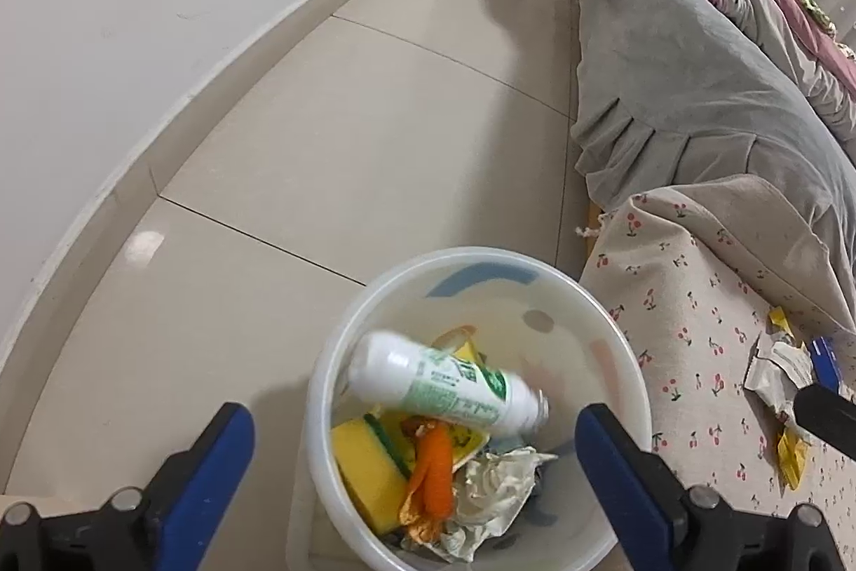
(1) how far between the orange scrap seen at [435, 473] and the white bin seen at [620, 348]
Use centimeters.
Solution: About 13 centimeters
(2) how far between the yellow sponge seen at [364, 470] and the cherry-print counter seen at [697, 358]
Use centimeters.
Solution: About 22 centimeters
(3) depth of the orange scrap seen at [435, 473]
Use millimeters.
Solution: About 195 millimeters
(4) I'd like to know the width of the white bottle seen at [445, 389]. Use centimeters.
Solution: About 3 centimeters
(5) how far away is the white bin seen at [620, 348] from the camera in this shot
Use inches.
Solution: About 9 inches
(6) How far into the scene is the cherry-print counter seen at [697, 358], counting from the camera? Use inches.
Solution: About 9 inches
